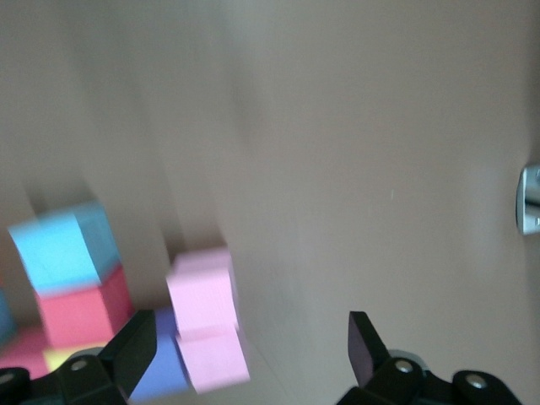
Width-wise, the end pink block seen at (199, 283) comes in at 0.060 metres.
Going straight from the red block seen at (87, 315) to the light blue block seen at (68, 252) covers 0.065 metres.
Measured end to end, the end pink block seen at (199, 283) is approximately 0.088 metres.
